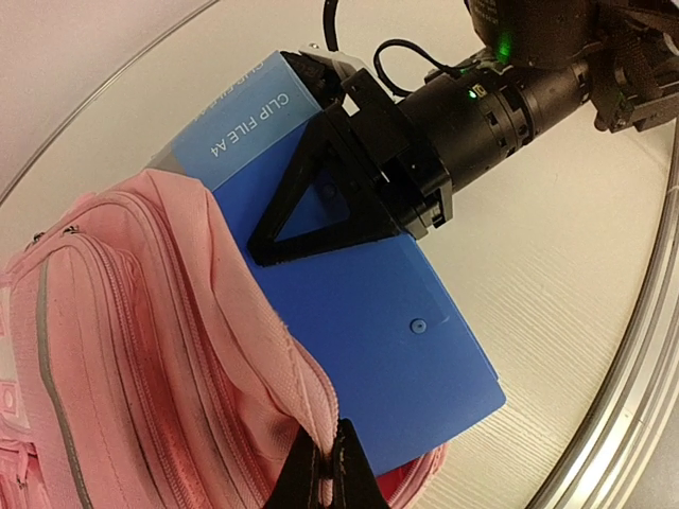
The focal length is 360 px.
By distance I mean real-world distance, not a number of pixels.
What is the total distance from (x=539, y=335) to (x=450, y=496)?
16.0 cm

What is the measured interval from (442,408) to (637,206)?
361 millimetres

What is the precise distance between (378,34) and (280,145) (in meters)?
0.345

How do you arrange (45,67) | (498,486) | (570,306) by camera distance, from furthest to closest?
(45,67), (570,306), (498,486)

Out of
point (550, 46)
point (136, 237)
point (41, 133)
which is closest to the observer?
point (550, 46)

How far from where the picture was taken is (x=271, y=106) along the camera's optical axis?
0.178 m

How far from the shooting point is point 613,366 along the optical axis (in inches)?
10.25

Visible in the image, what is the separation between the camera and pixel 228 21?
45.2cm

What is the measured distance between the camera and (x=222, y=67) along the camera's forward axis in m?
0.414

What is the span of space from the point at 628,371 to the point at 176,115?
0.565 meters

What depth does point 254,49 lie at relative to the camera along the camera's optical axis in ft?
1.385

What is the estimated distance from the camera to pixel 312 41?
419 millimetres

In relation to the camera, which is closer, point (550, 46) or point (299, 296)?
point (550, 46)

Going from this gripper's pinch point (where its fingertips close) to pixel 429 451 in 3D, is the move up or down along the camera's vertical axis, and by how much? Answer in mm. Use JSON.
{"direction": "down", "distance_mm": 57}

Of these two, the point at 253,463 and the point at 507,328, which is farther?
the point at 507,328

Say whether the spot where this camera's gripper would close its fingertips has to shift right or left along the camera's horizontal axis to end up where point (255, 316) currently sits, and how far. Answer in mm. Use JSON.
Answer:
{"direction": "left", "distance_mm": 21}

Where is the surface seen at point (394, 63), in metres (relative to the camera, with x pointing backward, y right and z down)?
(-0.397, 0.077, -0.225)

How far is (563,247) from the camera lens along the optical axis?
30.6 centimetres

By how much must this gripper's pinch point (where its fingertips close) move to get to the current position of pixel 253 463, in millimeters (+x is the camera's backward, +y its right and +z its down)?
(-28, -30, 32)

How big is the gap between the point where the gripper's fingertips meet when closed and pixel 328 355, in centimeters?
8.2

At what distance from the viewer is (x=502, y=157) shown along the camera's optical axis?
163 millimetres

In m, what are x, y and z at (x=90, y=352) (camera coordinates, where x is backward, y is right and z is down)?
(-0.148, -0.120, 0.052)

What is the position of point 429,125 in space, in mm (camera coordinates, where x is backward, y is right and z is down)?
(-154, 45, -56)

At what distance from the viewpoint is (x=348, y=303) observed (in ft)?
0.577

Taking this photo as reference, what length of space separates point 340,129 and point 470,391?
0.145 m

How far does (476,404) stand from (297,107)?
7.10 inches

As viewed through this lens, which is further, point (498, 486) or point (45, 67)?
point (45, 67)
